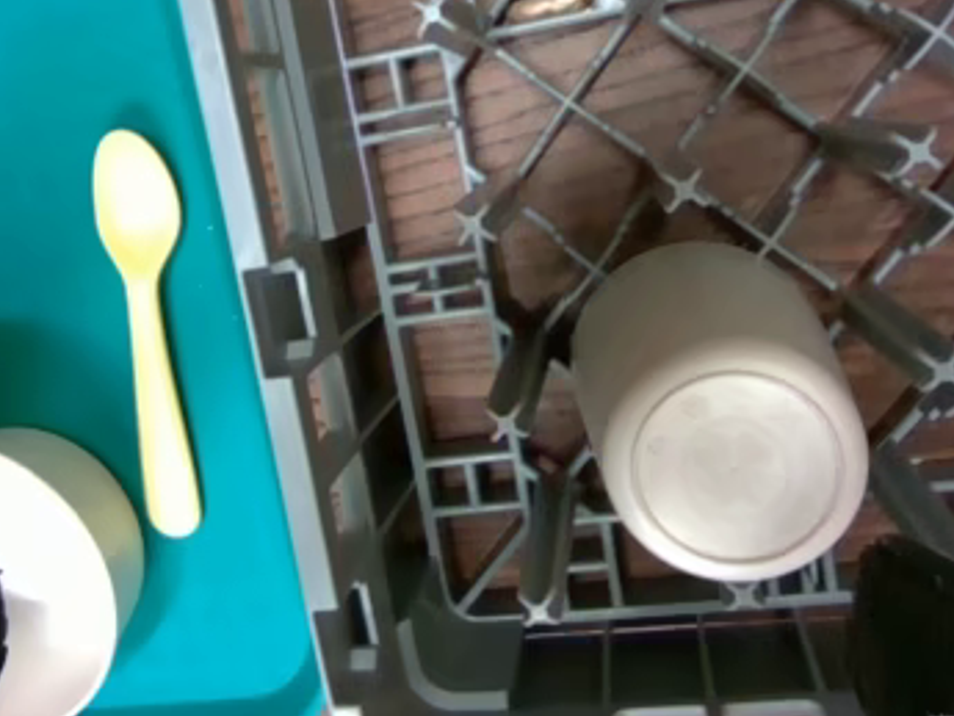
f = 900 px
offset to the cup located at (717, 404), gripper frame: right by 6.3 cm; down by 3.9 cm; forward by 9.1 cm
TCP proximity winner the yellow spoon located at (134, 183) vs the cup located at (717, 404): cup
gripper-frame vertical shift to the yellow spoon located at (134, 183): down by 4.2 cm
